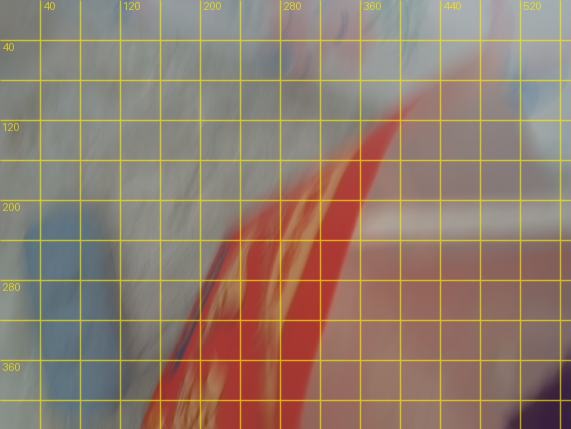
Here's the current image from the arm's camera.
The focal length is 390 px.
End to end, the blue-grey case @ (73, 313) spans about 6.3 inches.
